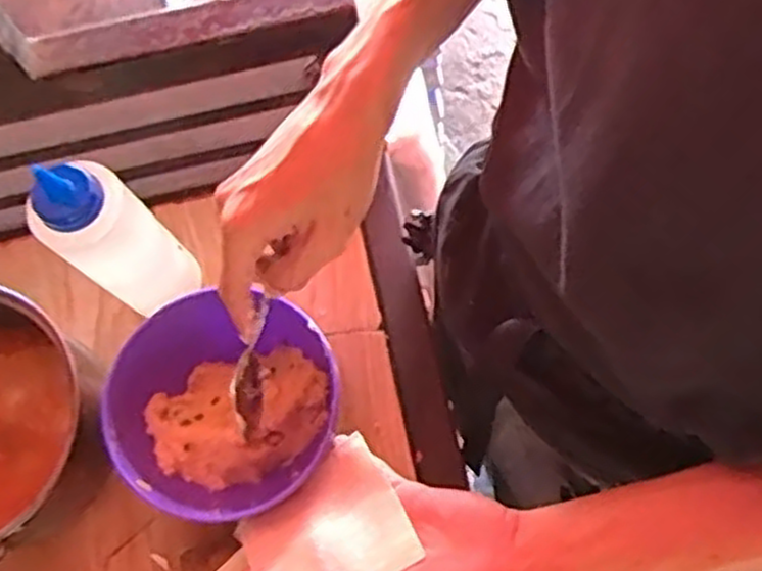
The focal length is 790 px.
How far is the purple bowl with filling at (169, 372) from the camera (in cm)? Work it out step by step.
Opposite edges: (100, 404), (339, 404)
True size ~ 16.5 cm
Size in pixels = 339 - 100 = 239 px
Depth = focal length * true size / size in pixels = 790 * 16.5 / 239 = 54.5 cm
